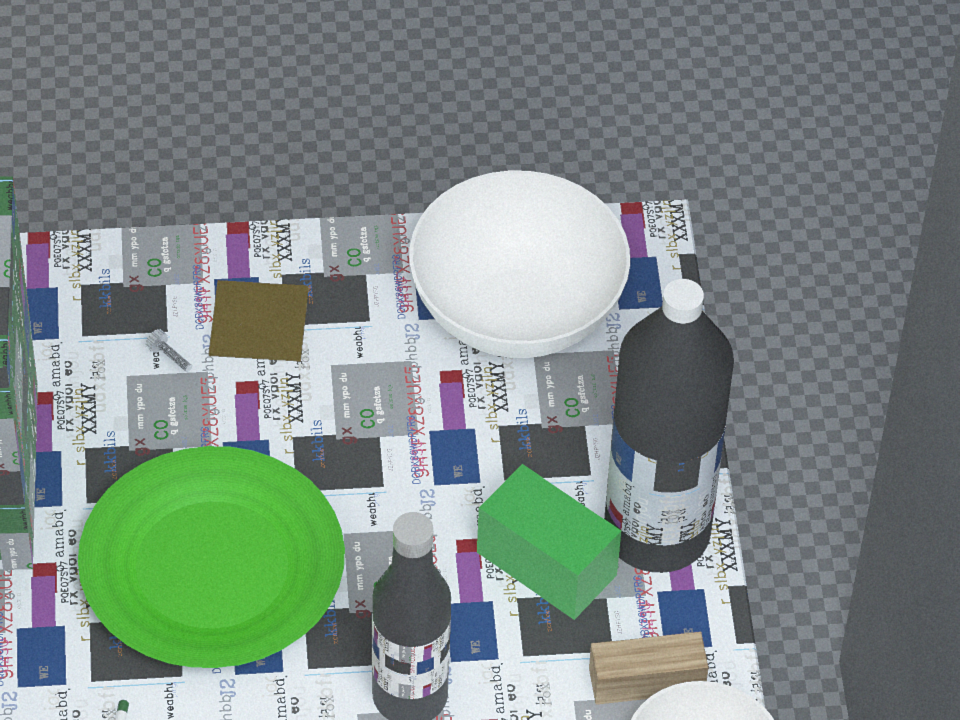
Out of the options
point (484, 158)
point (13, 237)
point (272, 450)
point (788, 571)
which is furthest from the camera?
point (484, 158)

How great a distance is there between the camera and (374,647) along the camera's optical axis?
2.862m

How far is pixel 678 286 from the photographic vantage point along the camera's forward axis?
9.158 feet

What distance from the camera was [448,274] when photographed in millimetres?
3167

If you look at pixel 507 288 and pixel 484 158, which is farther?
pixel 484 158

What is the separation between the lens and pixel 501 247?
3.192 m

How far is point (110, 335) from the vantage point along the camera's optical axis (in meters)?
3.140

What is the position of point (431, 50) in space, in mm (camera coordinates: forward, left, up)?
(4402, 57, 366)

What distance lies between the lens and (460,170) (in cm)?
429.3

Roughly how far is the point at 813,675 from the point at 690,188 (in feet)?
2.184

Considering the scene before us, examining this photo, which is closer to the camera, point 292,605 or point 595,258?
point 292,605

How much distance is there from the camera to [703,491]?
2.936m

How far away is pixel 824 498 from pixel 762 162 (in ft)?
1.557

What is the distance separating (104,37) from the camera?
4.401 m

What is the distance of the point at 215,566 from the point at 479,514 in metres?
0.219

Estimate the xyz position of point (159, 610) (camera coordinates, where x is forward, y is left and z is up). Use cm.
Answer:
(297.1, 25.6, -20.0)

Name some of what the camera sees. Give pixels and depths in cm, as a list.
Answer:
- tile (258, 320): 314.7 cm
- bowl (519, 262): 319.0 cm

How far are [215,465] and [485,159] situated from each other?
1.317m
